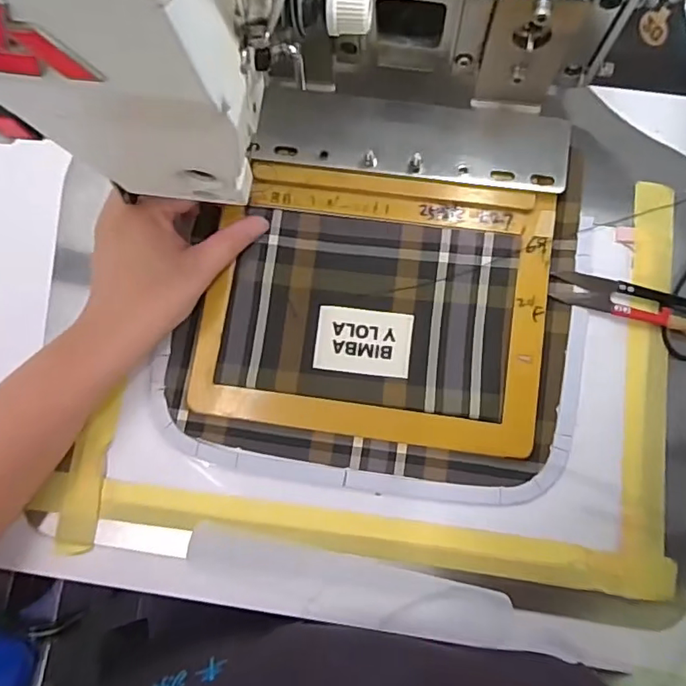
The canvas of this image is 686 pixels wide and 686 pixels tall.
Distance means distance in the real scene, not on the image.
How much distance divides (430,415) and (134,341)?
0.18 m

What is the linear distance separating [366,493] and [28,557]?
0.21 m

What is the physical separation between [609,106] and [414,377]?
22.5 cm

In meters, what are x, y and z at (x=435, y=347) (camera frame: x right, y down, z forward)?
(0.059, 0.003, 0.328)

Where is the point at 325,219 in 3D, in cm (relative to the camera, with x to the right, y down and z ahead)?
(-1.1, -8.1, 34.5)

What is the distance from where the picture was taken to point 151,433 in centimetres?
33.2

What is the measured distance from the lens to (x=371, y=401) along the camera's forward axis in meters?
0.32

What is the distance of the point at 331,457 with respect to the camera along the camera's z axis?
324 millimetres

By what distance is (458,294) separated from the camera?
0.33 m

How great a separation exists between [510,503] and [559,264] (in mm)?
153

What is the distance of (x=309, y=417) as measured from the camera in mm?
326

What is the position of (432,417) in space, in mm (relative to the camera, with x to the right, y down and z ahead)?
(55, 46, 319)

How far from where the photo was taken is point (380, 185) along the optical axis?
0.34 meters

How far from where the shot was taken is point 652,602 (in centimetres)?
29.3

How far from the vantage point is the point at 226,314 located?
0.34m

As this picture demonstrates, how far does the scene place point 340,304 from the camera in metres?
0.34

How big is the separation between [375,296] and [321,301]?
3.5 centimetres

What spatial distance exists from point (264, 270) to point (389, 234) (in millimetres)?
85
